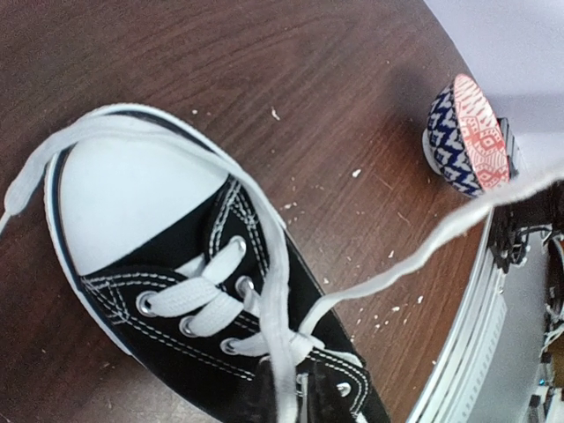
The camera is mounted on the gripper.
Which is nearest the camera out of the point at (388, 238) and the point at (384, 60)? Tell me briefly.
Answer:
Should be the point at (388, 238).
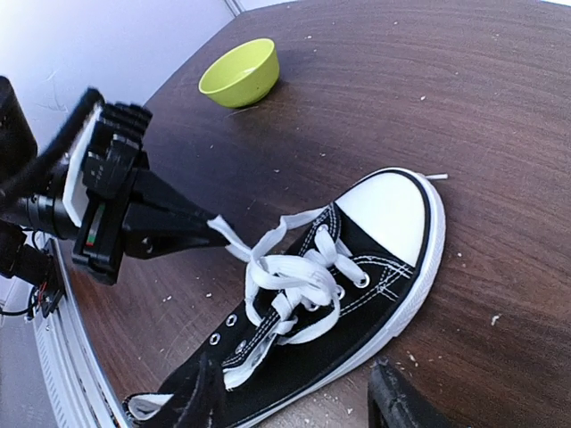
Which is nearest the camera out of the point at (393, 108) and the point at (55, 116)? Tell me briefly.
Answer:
Should be the point at (393, 108).
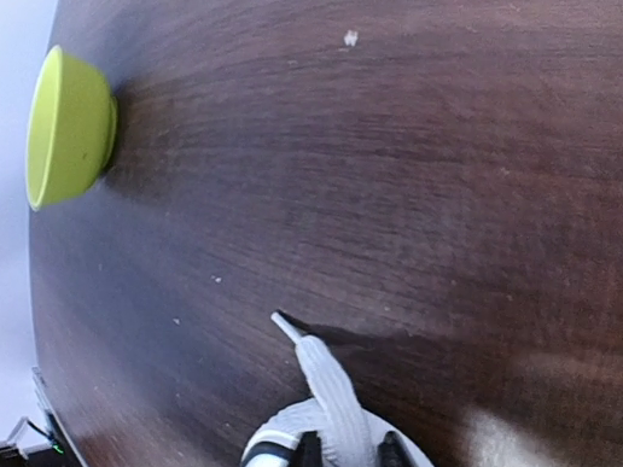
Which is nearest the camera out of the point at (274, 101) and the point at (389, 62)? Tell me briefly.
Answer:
Should be the point at (389, 62).
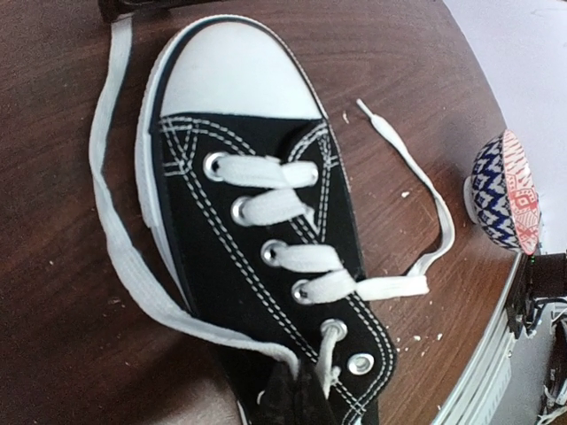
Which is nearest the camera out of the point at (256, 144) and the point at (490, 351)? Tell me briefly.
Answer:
Should be the point at (256, 144).
